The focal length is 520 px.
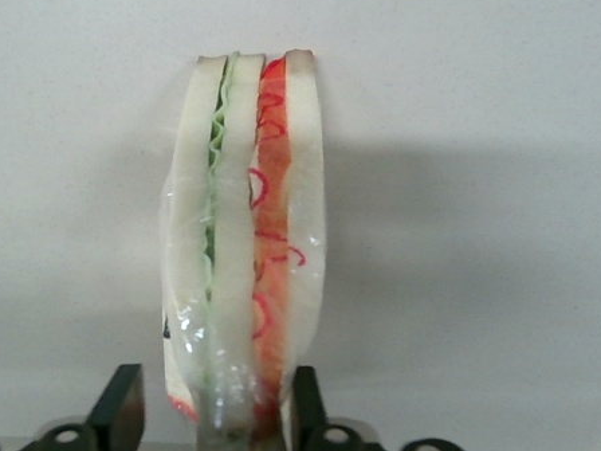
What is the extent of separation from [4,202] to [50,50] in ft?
0.221

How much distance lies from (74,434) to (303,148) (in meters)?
0.098

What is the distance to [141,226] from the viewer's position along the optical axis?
0.724 ft

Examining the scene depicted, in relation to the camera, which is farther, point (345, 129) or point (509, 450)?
point (509, 450)

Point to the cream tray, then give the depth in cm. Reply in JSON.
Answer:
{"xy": [495, 161], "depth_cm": 22.6}

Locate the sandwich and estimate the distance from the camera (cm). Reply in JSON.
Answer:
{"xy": [247, 257], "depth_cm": 14.3}

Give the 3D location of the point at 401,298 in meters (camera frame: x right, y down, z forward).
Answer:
(0.046, 0.033, 0.242)

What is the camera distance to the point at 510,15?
209mm

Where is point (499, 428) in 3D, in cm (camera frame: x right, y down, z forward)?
(9.9, 10.2, 27.0)

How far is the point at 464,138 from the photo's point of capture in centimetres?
22.2

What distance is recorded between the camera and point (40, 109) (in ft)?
0.663

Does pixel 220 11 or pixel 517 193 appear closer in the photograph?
pixel 220 11

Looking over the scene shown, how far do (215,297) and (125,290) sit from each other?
0.106 m

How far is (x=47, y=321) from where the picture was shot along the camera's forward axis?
0.231m

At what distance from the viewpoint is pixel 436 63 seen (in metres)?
0.212

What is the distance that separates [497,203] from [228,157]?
13.2 centimetres

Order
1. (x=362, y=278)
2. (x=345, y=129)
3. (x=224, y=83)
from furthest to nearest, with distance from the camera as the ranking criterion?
(x=362, y=278), (x=345, y=129), (x=224, y=83)

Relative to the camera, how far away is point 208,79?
0.613 ft

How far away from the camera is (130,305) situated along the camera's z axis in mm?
232
